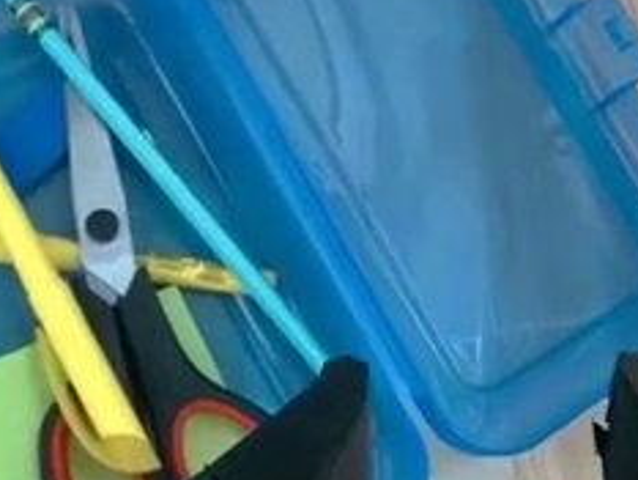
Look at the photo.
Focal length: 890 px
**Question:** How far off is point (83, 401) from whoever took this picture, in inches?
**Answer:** 10.2 in

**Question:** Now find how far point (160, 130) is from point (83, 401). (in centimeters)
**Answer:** 9.8 cm

